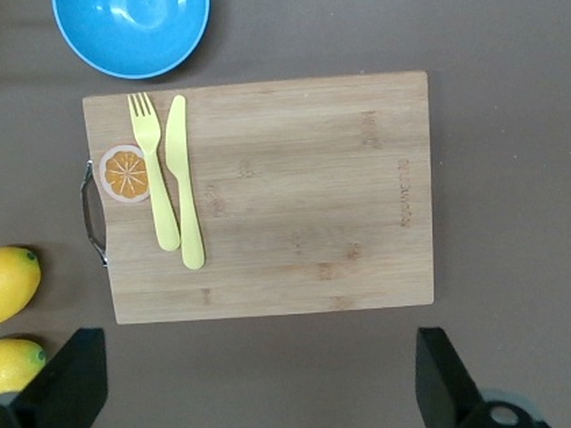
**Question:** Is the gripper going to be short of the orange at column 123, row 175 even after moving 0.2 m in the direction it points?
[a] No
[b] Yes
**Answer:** b

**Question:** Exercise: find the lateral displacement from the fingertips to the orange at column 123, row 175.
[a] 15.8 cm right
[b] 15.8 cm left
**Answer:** b

